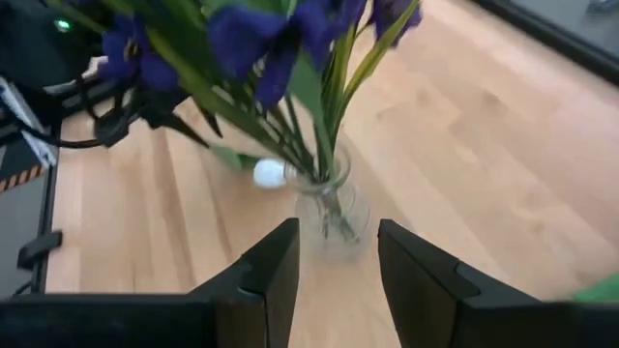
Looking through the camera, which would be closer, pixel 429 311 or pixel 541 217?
pixel 429 311

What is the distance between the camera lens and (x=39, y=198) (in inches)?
18.15

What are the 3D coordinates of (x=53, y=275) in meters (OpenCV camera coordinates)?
(-0.317, 0.123, 0.381)

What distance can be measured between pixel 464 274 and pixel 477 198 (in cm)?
29.6

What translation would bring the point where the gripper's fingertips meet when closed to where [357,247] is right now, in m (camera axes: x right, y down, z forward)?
(0.037, 0.056, 0.214)

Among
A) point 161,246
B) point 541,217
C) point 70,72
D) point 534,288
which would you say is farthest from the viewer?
point 161,246

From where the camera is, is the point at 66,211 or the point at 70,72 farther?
the point at 66,211

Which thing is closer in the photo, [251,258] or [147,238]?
[251,258]

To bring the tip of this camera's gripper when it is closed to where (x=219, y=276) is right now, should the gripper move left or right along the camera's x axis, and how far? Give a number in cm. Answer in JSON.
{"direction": "left", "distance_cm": 3.0}

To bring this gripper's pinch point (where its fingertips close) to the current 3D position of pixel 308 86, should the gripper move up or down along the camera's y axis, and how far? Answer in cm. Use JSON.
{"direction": "up", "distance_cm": 6.4}

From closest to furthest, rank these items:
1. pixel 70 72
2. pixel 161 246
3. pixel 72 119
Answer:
pixel 70 72 → pixel 161 246 → pixel 72 119

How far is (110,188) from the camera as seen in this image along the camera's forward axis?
1.454 feet

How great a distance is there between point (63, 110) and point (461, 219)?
0.66 meters

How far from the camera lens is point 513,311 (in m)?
0.04

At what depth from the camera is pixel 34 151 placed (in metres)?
0.52

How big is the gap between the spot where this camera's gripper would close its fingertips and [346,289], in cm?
21.7

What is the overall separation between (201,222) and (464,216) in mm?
297

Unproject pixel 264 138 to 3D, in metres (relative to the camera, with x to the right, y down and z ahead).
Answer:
(-0.029, -0.023, 0.192)

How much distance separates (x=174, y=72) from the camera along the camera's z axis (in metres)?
0.14

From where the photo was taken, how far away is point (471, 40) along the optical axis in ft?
1.50

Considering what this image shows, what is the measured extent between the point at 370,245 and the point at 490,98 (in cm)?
24.8

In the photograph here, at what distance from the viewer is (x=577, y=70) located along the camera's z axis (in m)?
0.39

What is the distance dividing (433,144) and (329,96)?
0.805 ft

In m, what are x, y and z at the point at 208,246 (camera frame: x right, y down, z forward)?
(-0.119, 0.081, 0.360)

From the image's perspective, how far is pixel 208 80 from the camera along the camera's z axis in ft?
0.50

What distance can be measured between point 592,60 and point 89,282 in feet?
2.20

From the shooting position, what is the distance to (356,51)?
49.8cm
